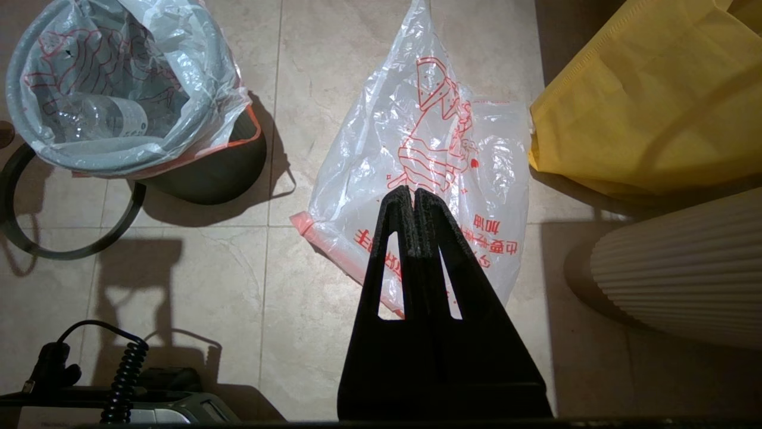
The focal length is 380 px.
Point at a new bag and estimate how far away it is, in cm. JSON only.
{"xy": [428, 173], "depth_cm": 62.4}
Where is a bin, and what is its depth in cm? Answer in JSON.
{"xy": [208, 173], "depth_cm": 55.4}
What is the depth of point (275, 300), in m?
0.650
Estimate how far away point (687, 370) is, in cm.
63.5
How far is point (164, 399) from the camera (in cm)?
44.2
